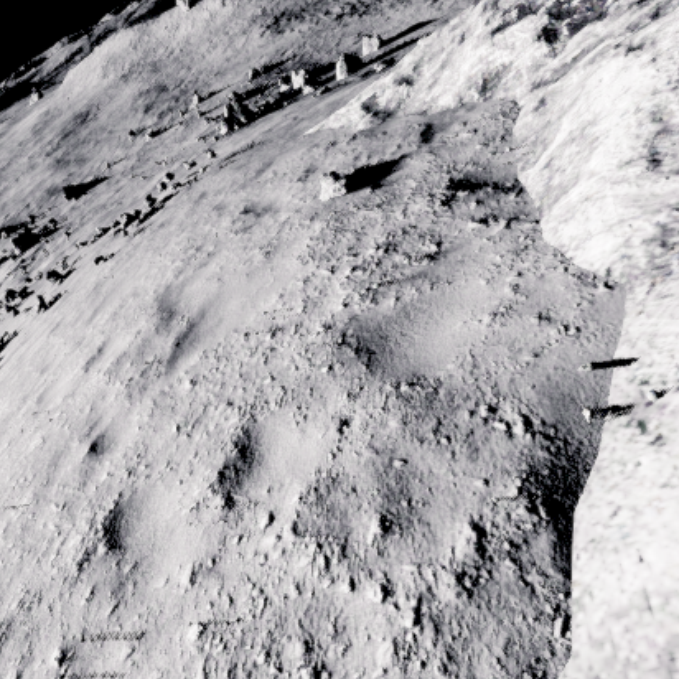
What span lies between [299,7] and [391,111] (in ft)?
253

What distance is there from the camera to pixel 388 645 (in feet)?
6.60

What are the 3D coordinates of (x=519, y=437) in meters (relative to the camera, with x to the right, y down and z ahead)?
(0.80, 0.46, 2.52)

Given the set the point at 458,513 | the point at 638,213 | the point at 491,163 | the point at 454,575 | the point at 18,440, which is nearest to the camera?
the point at 454,575

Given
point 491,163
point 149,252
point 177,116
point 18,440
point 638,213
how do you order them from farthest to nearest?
point 177,116
point 149,252
point 18,440
point 491,163
point 638,213

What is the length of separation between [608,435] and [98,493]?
3.52 meters

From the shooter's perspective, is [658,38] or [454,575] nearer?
[454,575]

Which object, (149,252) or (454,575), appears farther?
(149,252)

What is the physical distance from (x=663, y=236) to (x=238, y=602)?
290 centimetres

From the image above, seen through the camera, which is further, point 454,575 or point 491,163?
point 491,163

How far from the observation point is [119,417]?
4.78m

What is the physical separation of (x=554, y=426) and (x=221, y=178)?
35.3 feet

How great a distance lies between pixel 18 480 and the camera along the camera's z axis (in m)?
4.88

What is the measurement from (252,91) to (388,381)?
50922 millimetres

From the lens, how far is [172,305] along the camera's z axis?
6458mm

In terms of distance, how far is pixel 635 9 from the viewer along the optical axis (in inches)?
219

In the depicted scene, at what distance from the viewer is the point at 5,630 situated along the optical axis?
317 centimetres

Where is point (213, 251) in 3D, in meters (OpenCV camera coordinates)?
(-1.82, -1.24, 7.39)

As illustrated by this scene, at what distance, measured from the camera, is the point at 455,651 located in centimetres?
190

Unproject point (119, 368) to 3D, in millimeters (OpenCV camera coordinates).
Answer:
(-2553, 336, 5779)

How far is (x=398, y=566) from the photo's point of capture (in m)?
2.26

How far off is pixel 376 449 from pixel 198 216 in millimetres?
8096

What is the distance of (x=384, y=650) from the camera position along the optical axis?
78.8 inches
